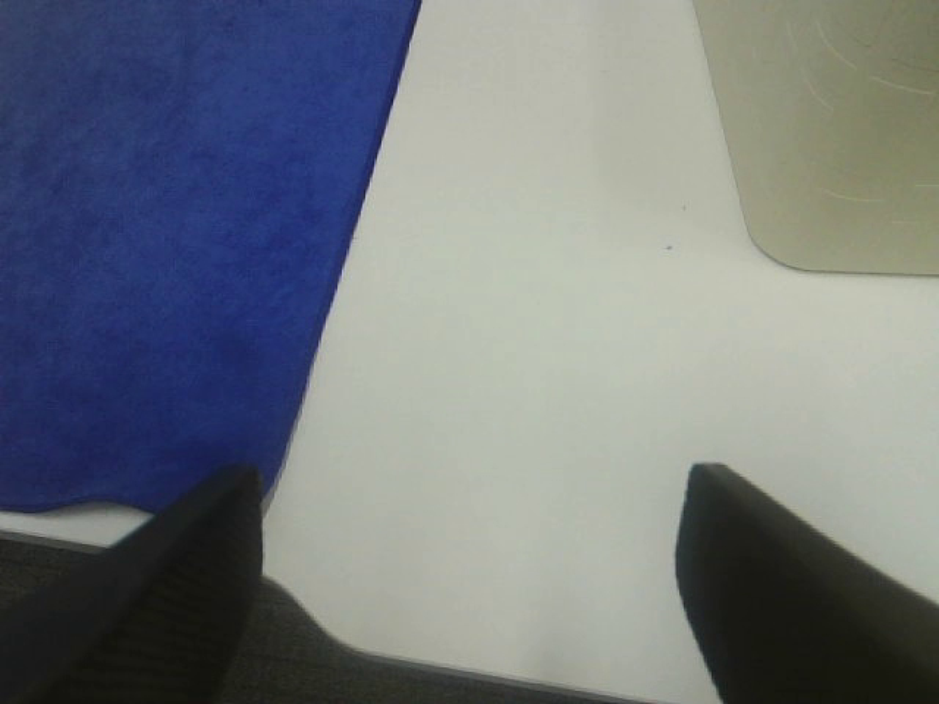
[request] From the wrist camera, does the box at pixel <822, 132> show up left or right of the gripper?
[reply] right
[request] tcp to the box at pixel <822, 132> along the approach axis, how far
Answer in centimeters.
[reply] approximately 24.3 cm
